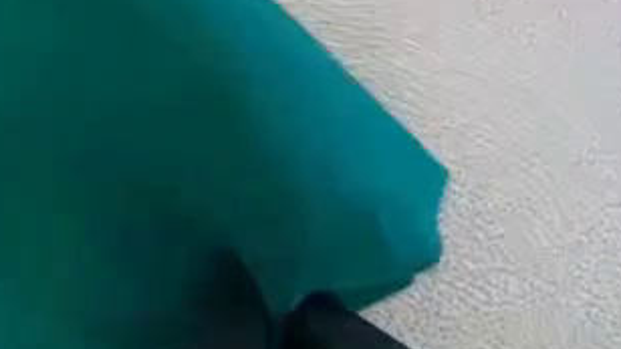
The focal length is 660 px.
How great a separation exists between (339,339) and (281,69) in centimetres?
5.1

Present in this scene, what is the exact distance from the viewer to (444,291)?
0.387 feet

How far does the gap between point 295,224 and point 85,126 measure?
4.0 cm

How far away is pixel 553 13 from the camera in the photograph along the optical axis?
121mm

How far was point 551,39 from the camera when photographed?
0.121m

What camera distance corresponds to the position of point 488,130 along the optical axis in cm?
11.9

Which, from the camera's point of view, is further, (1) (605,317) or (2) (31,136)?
(1) (605,317)

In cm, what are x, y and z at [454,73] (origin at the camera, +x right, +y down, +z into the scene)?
(2.4, -1.7, 11.7)

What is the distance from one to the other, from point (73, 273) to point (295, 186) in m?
0.041

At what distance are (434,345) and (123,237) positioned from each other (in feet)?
0.189

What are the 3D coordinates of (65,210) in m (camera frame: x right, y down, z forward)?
(-0.042, 0.006, 0.107)

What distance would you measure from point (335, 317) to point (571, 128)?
62 mm

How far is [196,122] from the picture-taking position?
0.111 metres

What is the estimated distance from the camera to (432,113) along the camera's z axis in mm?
116

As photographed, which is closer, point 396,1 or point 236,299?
point 236,299

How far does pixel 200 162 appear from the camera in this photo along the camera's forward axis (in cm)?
11.1

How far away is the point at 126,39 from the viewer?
0.108 metres

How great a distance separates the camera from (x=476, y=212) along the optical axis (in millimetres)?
119

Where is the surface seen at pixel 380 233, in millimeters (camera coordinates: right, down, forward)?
(12, 10, 116)
